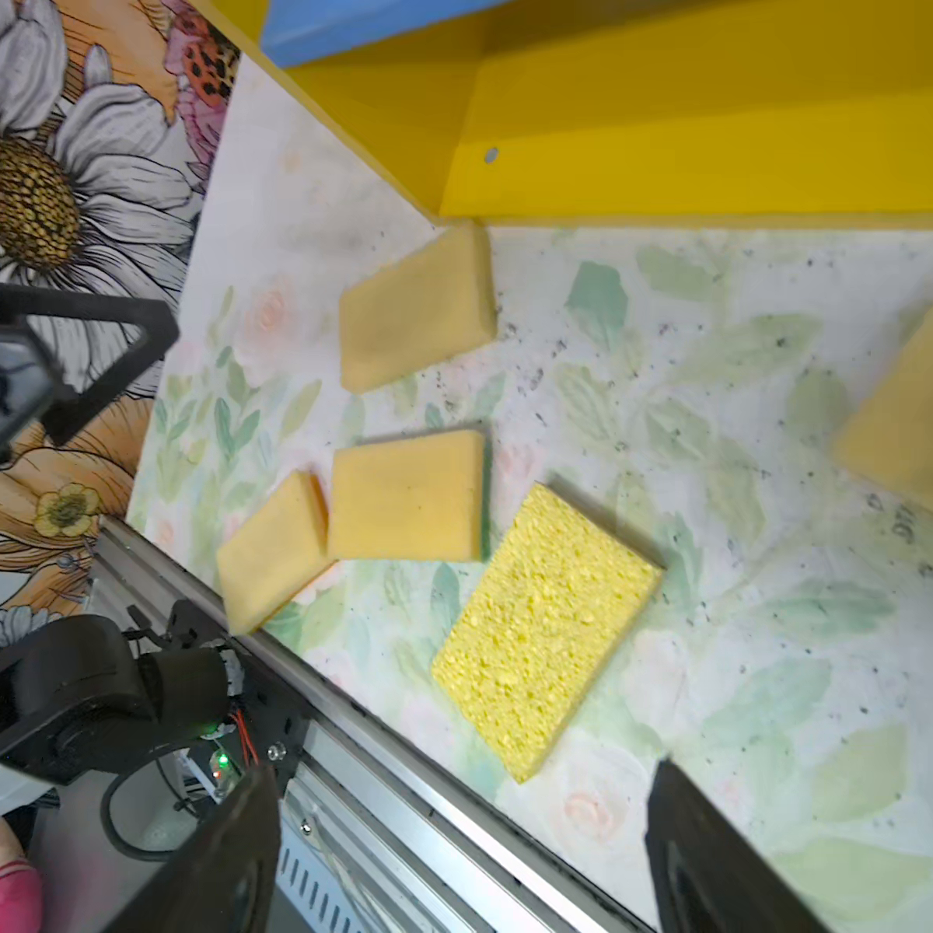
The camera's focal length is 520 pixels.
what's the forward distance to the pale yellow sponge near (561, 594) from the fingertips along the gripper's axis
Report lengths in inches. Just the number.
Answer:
5.8
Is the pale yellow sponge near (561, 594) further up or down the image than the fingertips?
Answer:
up
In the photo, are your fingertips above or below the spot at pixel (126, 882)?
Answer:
above
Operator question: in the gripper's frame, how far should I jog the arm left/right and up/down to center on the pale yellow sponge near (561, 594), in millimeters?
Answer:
52 right / 69 down
